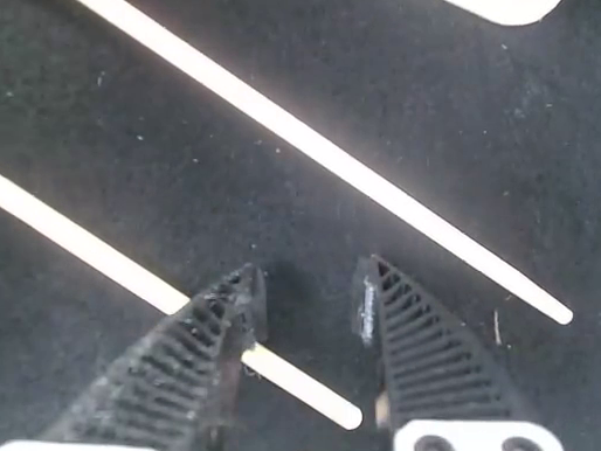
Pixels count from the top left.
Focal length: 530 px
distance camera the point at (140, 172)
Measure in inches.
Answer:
Approx. 5.0 in
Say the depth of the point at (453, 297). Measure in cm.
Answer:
Approx. 14.3 cm
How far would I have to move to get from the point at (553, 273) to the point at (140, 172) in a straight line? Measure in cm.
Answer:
Approx. 11.4 cm
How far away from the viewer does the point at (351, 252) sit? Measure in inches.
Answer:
Approx. 5.4 in
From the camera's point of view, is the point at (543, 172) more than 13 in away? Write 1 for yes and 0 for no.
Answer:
0
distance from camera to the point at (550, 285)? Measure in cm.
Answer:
Approx. 14.9 cm
